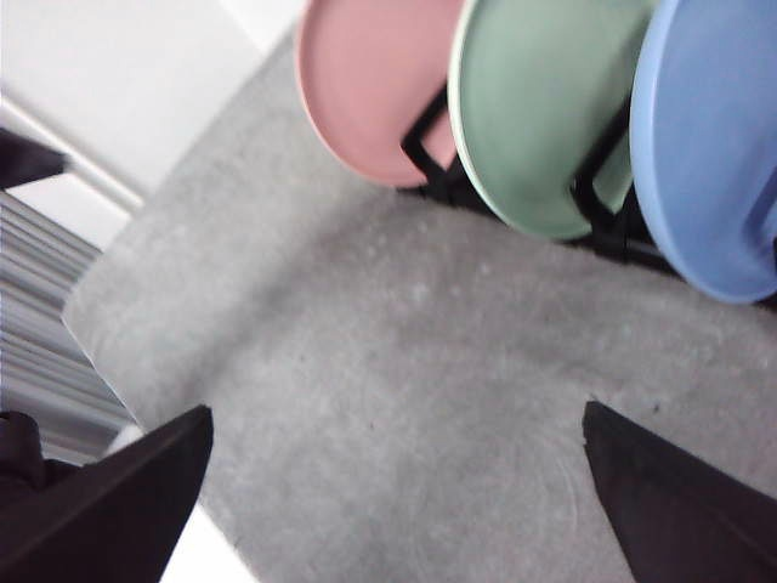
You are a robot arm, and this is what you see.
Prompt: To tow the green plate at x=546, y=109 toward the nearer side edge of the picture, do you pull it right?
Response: yes

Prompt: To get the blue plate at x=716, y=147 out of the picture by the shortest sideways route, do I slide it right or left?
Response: right

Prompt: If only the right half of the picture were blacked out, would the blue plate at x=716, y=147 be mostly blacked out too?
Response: yes

